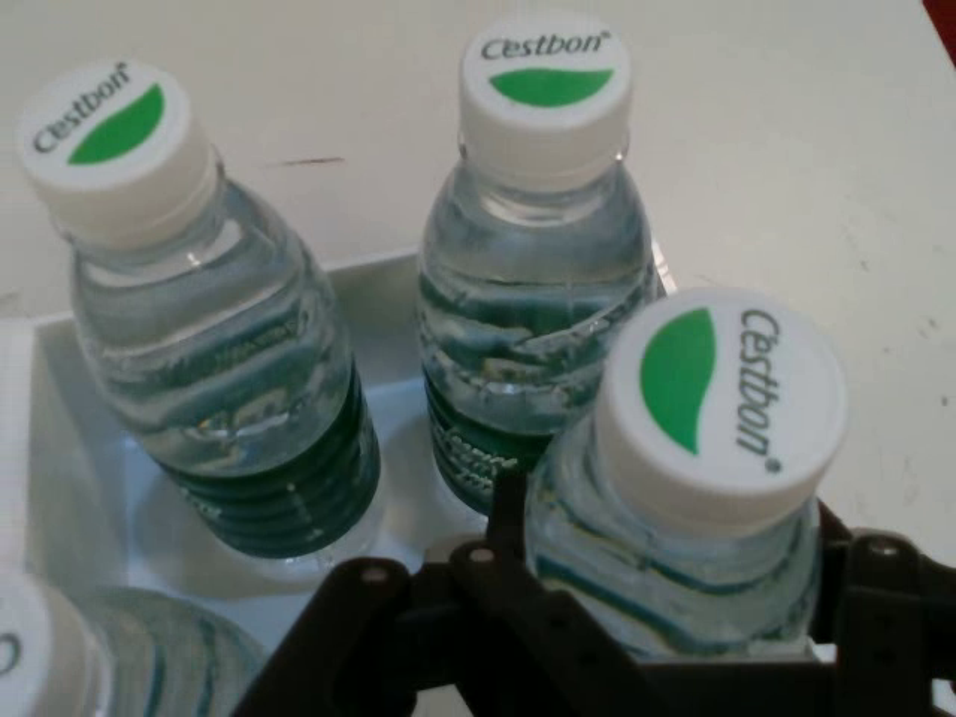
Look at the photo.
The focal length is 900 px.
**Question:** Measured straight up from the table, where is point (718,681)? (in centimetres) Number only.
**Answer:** 19.3

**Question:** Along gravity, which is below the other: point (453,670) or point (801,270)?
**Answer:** point (801,270)

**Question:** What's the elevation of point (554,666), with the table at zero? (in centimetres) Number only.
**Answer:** 20.1

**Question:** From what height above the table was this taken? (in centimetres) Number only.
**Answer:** 30.5

